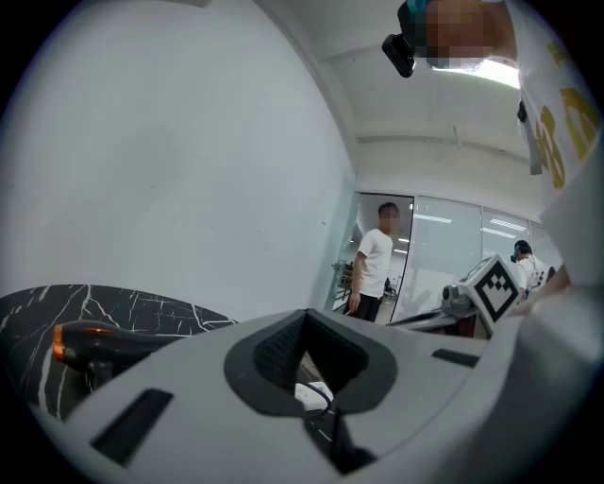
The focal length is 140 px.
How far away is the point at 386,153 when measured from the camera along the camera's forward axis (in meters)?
1.877

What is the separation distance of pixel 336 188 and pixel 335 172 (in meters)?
0.174

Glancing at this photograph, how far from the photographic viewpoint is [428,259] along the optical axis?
1.547m

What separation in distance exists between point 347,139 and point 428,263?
1.990m

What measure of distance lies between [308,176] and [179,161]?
854mm

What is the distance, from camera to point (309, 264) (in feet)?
4.128

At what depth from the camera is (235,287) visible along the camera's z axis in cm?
68.4

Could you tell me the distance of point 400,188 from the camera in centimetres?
174.9

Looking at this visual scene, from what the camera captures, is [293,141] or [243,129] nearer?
[243,129]

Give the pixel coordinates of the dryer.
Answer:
(94, 342)

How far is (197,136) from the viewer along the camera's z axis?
0.398 metres

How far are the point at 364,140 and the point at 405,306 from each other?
2682mm

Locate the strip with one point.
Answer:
(311, 392)

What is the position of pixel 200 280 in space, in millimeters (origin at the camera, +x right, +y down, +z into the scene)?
(-442, 164, 523)

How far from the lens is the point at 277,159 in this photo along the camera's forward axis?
2.518 ft

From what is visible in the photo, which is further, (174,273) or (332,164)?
(332,164)

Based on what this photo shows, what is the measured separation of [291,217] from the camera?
0.968 meters

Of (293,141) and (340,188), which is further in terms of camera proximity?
(340,188)

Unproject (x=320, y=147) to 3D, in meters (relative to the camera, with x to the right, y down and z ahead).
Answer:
(0.149, -0.827, 1.112)
